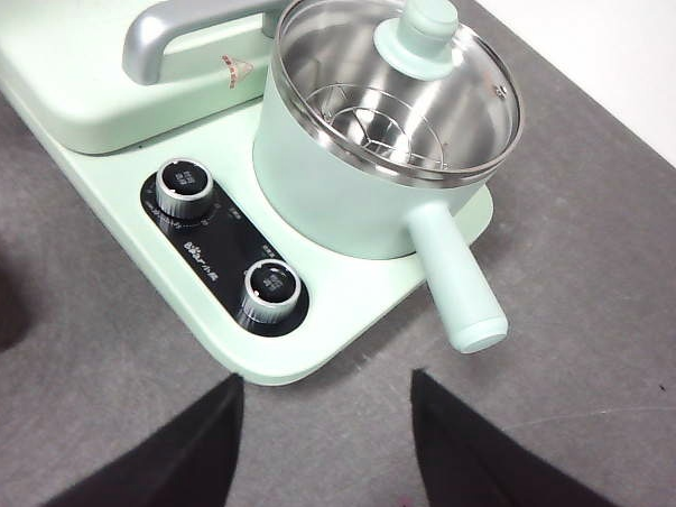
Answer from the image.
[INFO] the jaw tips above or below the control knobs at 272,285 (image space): below
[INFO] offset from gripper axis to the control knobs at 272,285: 3.1 cm left and 4.3 cm down
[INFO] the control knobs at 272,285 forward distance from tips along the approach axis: 16.3 cm
